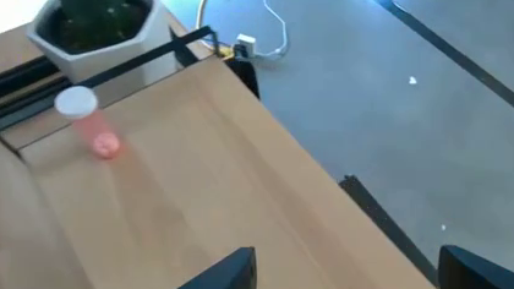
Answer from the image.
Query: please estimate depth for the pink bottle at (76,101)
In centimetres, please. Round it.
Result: 29
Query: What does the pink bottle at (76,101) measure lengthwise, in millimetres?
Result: 63
